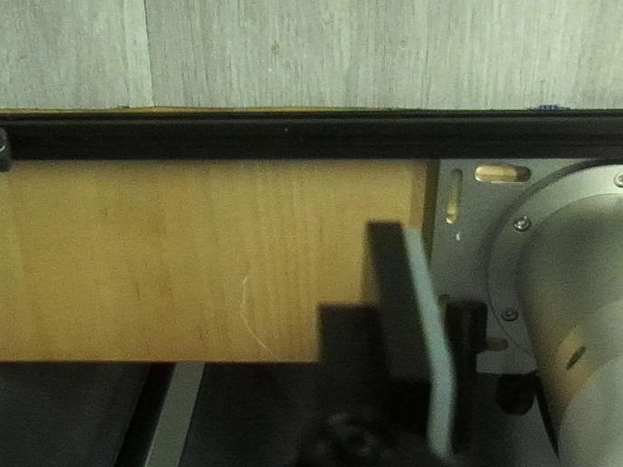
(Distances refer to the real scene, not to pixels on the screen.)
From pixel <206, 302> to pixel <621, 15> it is 26.4 cm.
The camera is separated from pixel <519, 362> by 54.0 cm.
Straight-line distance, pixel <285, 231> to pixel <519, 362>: 15.0 cm.
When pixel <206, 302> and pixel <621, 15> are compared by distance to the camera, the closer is pixel <621, 15>.
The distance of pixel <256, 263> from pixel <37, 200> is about 12.4 cm.
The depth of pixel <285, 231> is 53.0 cm.
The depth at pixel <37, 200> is 53.0 cm.
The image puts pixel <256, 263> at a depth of 53.8 cm.
